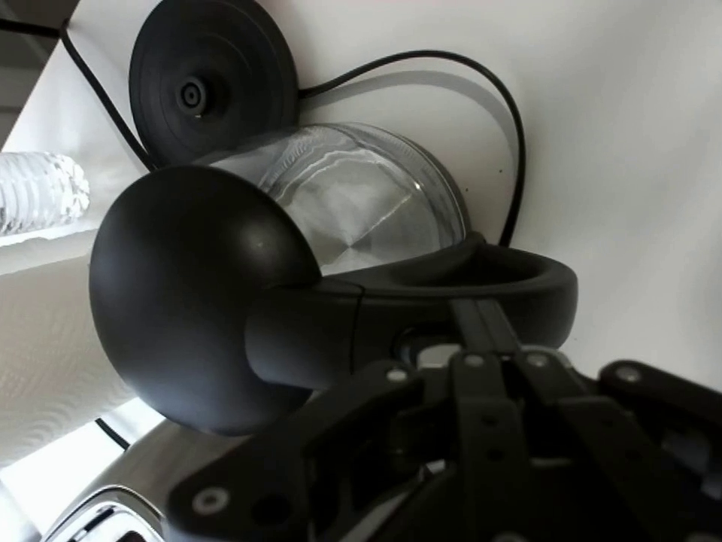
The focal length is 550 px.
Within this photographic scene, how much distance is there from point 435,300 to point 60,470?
611 mm

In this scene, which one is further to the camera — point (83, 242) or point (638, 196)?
point (83, 242)

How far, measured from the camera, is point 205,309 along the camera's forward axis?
0.696 ft

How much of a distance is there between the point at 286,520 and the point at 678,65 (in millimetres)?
320

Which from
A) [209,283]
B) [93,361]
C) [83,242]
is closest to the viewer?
[209,283]

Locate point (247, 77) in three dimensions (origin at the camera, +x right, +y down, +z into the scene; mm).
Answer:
(-81, -138, 398)

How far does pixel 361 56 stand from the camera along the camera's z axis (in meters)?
0.377

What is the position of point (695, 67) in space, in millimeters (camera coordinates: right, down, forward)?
(181, -110, 295)

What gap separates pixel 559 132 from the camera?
1.092ft

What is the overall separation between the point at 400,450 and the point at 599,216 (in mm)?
261

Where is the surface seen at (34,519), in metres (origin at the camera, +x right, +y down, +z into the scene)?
(-0.390, 0.297, 0.668)

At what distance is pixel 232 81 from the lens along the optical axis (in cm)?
40.4

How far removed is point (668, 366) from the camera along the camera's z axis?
0.334m

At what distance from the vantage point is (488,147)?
353mm

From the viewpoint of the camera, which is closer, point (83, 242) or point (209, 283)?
point (209, 283)

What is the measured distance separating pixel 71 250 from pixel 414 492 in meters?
0.477

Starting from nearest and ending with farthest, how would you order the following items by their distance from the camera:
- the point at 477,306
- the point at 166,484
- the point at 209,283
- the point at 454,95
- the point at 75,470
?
the point at 477,306 < the point at 209,283 < the point at 166,484 < the point at 454,95 < the point at 75,470

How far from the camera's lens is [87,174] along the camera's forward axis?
0.519 metres

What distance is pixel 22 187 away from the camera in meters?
0.462

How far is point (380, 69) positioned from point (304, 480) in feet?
1.084

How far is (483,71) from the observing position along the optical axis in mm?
343

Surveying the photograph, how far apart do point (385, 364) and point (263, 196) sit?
10.8cm

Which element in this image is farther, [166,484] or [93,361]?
[93,361]
